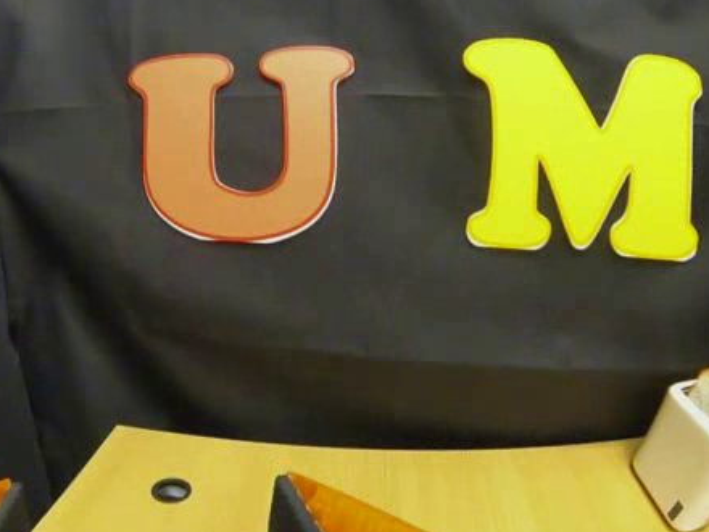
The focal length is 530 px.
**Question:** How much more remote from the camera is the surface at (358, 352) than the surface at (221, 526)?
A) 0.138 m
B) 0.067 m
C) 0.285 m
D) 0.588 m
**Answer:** A)

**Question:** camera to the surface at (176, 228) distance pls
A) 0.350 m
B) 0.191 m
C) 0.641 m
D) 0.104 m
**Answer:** C)

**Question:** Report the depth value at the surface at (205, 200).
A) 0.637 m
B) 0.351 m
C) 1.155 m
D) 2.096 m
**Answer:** A)

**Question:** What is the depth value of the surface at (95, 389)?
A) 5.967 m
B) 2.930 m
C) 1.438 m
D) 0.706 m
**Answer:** D)

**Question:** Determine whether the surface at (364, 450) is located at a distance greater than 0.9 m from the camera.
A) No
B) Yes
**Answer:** A)

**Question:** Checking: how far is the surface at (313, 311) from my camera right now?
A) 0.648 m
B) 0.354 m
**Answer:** A)

